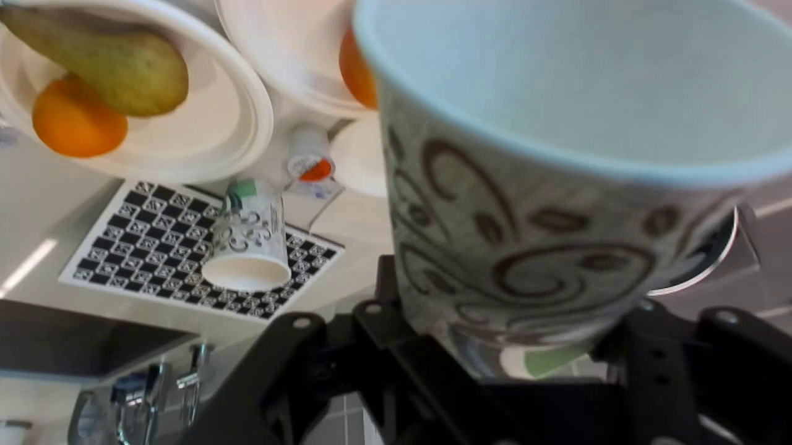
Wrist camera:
Query: How far away from the viewer does the cup near (245,266) sit? A rough figure will do.
Result: 508mm.
Query: need width of the cup near (245,266)
A rough figure will do.
Result: 75mm.
Query: Along whichever side is longest, how long is the cup near (245,266)? A rough figure will do.
Result: 131mm.
